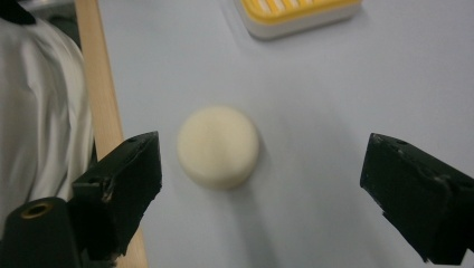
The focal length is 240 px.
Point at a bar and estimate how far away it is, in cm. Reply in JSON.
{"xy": [219, 146], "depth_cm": 17.9}
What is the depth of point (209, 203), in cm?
20.0
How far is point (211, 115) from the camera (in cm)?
19.0
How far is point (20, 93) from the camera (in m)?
0.23
